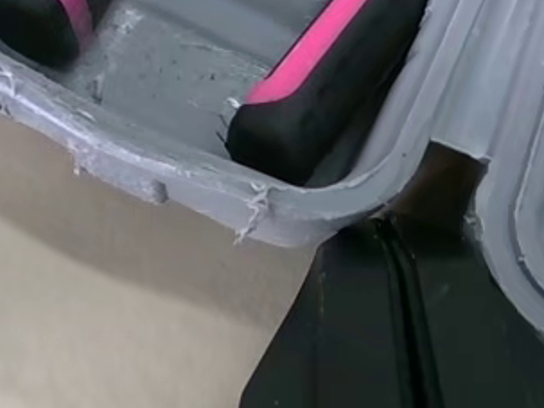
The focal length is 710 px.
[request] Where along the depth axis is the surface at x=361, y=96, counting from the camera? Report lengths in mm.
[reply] 96 mm
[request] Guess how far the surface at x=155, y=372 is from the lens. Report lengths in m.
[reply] 0.094 m
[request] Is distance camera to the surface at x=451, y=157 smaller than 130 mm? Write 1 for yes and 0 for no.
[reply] 1
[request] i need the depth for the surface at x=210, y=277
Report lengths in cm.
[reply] 9.8 cm
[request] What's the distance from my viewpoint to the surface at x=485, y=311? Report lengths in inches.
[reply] 2.9 in
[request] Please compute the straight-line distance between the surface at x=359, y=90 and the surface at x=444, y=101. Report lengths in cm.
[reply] 1.1 cm
